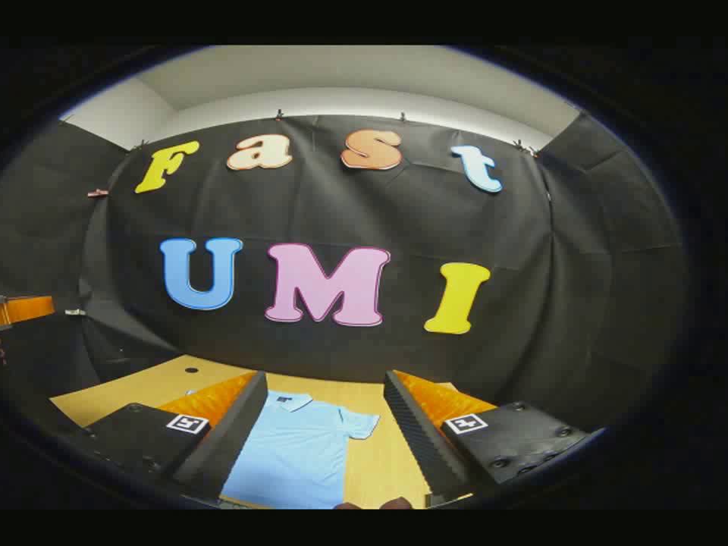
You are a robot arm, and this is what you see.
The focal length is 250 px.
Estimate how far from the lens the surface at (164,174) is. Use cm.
67.5cm.

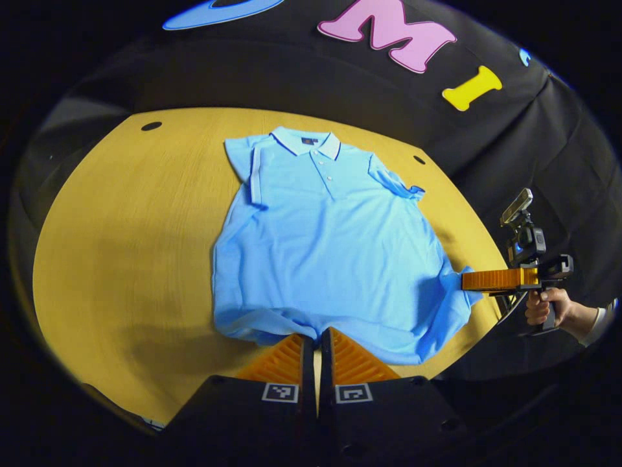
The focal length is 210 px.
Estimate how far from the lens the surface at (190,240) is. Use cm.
21.4cm.

